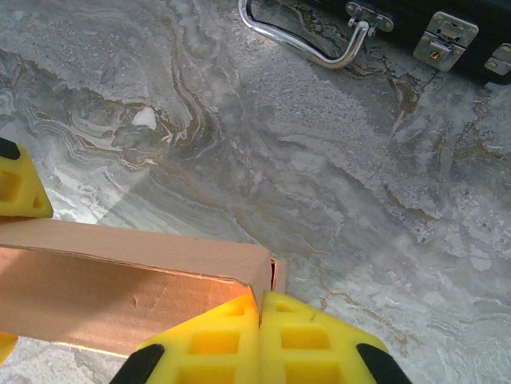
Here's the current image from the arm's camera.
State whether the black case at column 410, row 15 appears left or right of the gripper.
right

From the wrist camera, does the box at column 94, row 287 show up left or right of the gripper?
left

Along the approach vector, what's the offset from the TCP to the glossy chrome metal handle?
about 7.7 in

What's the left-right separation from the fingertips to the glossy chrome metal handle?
right by 0.8 in

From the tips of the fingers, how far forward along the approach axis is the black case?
about 6.0 in

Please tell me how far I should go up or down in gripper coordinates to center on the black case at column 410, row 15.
up by 3.5 in

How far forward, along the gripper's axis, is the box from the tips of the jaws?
about 0.7 in

